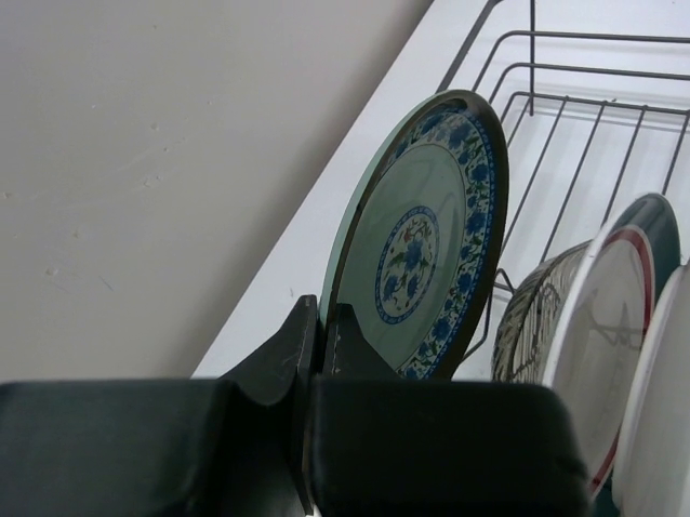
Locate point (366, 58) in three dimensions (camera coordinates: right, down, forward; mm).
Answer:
(25, -235, 500)

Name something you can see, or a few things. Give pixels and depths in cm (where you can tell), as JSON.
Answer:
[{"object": "teal-patterned plate", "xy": [420, 241], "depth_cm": 18.6}, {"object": "translucent grey plate", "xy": [534, 317], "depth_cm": 17.6}, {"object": "teal-and-red ring", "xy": [618, 322]}]

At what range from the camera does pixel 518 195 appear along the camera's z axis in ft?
1.20

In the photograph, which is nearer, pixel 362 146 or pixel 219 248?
pixel 219 248

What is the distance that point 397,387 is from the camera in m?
0.03

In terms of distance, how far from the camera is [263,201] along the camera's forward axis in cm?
43.6

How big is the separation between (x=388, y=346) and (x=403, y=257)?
0.04 meters

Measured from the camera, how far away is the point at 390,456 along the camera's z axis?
0.099 ft

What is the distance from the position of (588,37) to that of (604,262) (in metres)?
0.32

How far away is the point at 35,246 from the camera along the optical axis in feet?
0.89

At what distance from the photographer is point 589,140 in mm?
365

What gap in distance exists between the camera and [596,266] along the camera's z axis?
0.15 metres

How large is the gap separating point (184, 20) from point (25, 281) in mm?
211

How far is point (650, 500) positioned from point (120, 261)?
0.34 m

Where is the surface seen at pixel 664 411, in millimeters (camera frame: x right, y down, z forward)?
(90, 43, 118)

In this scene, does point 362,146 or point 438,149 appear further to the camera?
point 362,146

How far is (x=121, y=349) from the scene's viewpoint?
1.145ft
